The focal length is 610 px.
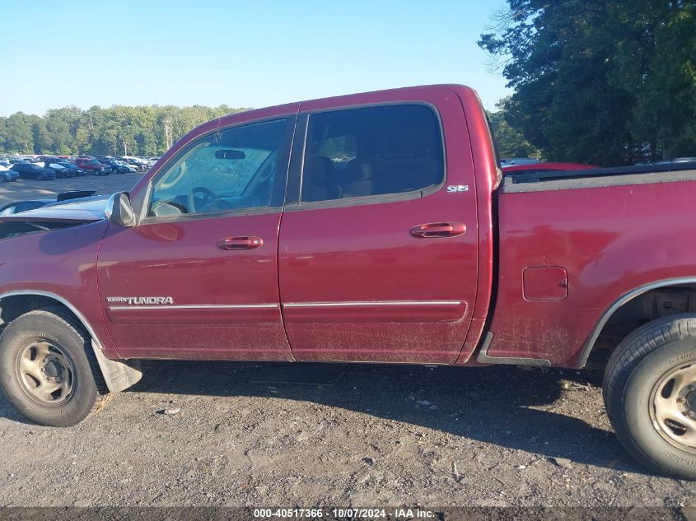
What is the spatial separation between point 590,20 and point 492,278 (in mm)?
24990

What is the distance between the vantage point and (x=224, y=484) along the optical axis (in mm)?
3328

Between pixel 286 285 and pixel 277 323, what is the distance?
262mm

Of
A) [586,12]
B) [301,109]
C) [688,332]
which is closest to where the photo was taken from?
[688,332]

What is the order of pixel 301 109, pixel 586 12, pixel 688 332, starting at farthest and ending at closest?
1. pixel 586 12
2. pixel 301 109
3. pixel 688 332

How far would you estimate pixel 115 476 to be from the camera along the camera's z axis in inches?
137

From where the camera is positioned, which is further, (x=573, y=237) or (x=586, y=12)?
(x=586, y=12)

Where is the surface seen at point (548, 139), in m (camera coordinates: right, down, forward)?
(9.86, -5.94, 30.03)

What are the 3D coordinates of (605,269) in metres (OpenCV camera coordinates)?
(1.28, 0.05, 3.04)

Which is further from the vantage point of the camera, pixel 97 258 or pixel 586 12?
pixel 586 12

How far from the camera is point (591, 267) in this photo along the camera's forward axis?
307 centimetres

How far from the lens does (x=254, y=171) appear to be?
3869 mm

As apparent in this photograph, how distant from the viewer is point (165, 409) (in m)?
4.39

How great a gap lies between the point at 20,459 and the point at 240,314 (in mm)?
1655

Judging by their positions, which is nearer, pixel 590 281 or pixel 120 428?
pixel 590 281

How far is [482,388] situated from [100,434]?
2639mm

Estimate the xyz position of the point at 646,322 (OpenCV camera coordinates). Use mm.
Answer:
(1666, 344, 3408)

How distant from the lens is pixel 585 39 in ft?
80.3

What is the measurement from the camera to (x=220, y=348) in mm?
3865

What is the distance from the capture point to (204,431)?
3.99 m

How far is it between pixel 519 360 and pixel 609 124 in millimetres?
25025

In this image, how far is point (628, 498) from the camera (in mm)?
2977

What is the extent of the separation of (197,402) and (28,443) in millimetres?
1107
